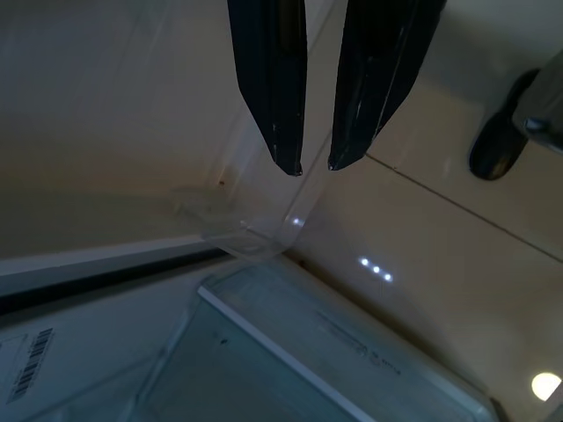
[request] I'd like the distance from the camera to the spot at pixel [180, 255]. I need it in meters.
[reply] 0.423 meters.
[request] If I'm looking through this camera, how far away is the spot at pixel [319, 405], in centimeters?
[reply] 41.7 centimeters.
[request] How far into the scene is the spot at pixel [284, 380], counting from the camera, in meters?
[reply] 0.427 meters.
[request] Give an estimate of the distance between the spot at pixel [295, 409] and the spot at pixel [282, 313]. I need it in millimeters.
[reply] 121 millimeters.
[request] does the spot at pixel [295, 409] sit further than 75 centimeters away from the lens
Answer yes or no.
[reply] No.
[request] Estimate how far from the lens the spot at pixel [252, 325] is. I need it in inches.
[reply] 16.7 inches.
